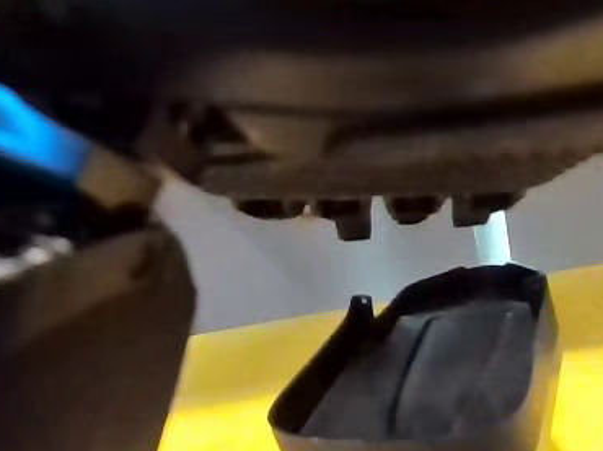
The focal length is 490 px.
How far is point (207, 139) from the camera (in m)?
0.056
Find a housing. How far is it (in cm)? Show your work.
Location: (422, 406)
Endpoints: (268, 416), (556, 378)
Size in pixels = √((556 − 268)² + (416 − 378)²) = 290 px
Real size ≈ 16.2 cm
Depth = focal length × real size / size in pixels = 490 × 16.2 / 290 = 27.4 cm
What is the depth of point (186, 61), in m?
0.047
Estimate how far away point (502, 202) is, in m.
0.091
